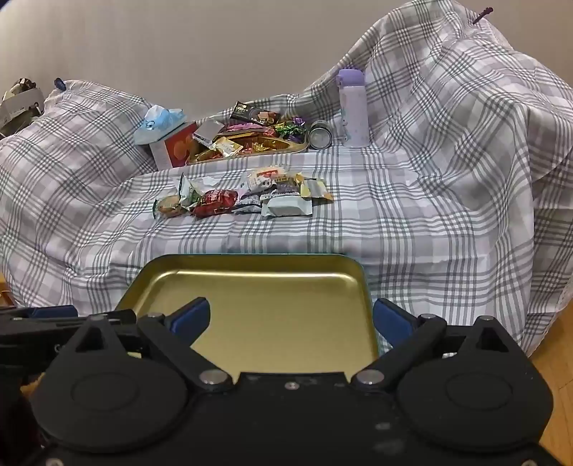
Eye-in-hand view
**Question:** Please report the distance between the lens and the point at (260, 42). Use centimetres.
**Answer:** 59.0cm

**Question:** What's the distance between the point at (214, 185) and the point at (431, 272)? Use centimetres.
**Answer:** 43.1cm

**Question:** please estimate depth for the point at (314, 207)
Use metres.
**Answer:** 0.428m

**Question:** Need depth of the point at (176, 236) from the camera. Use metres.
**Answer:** 0.408m

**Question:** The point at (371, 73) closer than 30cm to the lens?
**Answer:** no

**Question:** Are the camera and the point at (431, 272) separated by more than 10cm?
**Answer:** yes

